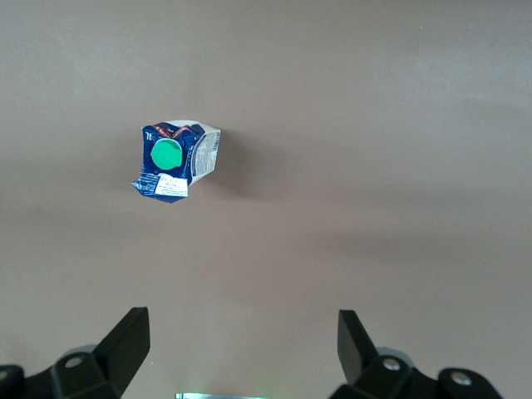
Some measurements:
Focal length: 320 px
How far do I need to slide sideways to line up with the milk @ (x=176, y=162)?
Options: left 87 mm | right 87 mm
left 87 mm

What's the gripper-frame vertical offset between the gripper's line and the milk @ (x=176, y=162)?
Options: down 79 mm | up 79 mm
up 79 mm

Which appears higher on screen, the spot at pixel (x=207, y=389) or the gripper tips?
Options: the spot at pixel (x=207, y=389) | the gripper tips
the gripper tips

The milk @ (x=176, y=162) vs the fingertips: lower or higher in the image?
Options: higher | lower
higher

